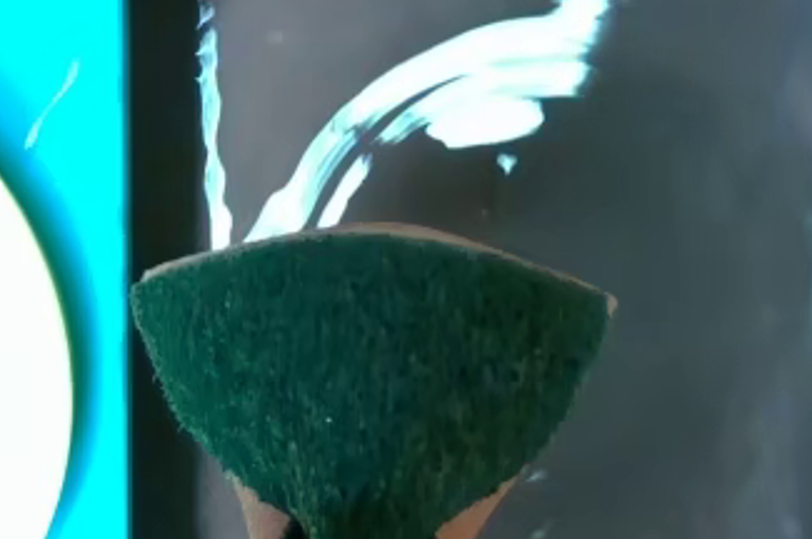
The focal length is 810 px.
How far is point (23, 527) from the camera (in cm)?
23.1
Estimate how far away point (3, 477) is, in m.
0.230
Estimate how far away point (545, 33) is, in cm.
20.6
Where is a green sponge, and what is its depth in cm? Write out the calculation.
Position in the image: (371, 350)
Opposite edges: (176, 265), (486, 492)
Size in pixels = √((486 - 176)² + (492 - 265)²) = 384 px
True size ≈ 4.2 cm
Distance = focal length × true size / size in pixels = 810 × 4.2 / 384 = 8.9 cm
